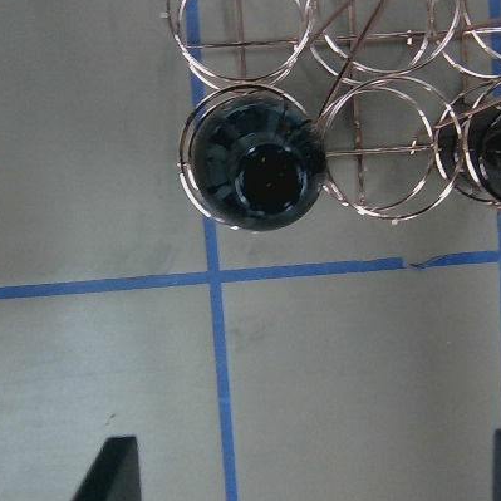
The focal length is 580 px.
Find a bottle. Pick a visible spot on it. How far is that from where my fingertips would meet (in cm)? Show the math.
Where the fingertips would meet: pixel (313, 445), depth: about 16.0 cm
Bottle: pixel (259, 167), depth: about 20.6 cm
Ahead = object depth - fingertip depth = 20.6 - 16.0 = 4.6 cm
Right of the fingertips: about -1.6 cm
Down from the fingertips: about -8.1 cm
Straight-line distance = sqrt(ahead^2 + right^2 + down^2) = sqrt(4.6^2 + (-1.6)^2 + (-8.1)^2) = 9.5 cm
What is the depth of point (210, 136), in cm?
29.4
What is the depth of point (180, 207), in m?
0.460
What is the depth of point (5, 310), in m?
0.463
